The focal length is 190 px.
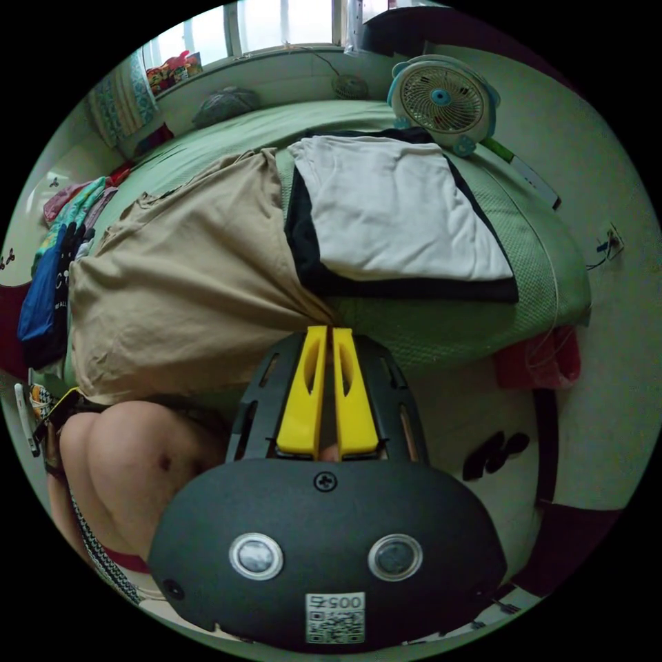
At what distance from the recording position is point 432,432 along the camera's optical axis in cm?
62.4

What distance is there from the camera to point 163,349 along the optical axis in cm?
18.2

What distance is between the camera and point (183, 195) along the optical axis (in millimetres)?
251

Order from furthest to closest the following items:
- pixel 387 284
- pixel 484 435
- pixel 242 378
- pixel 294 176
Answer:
pixel 484 435 > pixel 294 176 > pixel 242 378 > pixel 387 284

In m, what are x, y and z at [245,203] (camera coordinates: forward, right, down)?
(0.222, -0.119, -0.187)

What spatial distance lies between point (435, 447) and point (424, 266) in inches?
28.63

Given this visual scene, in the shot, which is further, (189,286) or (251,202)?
(251,202)

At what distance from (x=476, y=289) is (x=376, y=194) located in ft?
0.540

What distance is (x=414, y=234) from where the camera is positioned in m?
0.181

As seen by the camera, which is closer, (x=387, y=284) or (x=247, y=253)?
(x=387, y=284)

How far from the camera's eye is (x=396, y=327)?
0.639ft

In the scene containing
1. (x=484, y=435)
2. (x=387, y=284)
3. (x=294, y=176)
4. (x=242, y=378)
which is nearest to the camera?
(x=387, y=284)

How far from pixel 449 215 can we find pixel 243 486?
332mm

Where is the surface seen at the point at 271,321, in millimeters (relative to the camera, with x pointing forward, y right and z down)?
(189, -59, -14)

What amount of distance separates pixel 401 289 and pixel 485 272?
0.405 feet

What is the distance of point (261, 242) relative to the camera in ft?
0.660

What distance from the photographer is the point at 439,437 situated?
615 mm

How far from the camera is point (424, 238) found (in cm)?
18.2

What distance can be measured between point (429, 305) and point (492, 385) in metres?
0.808

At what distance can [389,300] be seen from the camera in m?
0.187

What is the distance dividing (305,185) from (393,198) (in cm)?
11.4

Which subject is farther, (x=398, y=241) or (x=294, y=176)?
(x=294, y=176)

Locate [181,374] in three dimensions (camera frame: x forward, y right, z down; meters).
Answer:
(0.188, -0.178, 0.047)
